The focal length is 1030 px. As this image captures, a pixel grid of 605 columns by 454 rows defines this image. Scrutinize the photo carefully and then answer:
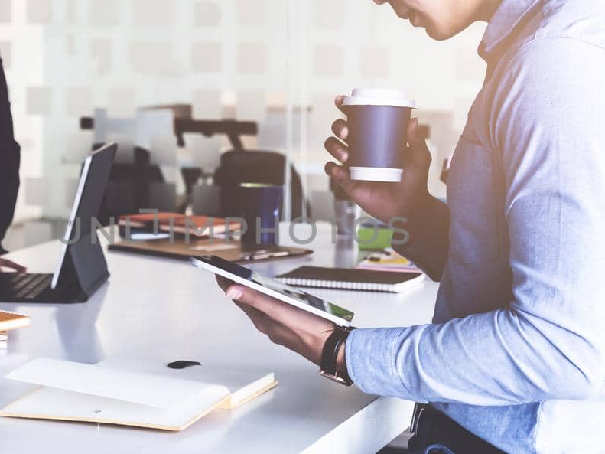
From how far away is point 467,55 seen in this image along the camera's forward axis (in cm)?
471

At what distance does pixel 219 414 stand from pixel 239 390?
5 cm

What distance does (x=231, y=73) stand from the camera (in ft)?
16.5

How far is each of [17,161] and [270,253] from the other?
1853 mm

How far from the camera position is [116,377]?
1.23m

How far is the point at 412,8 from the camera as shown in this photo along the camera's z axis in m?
1.23

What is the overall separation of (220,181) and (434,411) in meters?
3.68

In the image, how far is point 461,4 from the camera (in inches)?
47.5

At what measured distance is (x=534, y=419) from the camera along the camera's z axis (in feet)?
3.91

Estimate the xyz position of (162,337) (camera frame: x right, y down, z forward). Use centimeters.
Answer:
(-23, 18, 166)

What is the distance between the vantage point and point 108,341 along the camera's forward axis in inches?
63.9

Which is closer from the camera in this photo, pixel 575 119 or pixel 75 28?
pixel 575 119

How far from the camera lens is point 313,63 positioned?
16.1 feet

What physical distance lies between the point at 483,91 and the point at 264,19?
12.7 ft

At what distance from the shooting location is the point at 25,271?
235 cm

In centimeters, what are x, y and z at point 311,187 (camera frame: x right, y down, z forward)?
(4, -19, 504)

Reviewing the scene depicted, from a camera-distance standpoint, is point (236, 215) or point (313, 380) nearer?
point (313, 380)

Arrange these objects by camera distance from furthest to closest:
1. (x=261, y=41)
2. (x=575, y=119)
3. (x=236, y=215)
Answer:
(x=261, y=41) → (x=236, y=215) → (x=575, y=119)

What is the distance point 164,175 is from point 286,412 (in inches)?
160

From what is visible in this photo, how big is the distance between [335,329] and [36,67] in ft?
14.4

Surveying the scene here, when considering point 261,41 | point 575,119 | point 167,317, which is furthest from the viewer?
point 261,41

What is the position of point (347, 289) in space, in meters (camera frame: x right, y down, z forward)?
(0.10, 0.13, 2.21)

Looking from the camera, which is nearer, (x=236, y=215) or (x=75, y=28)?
(x=236, y=215)
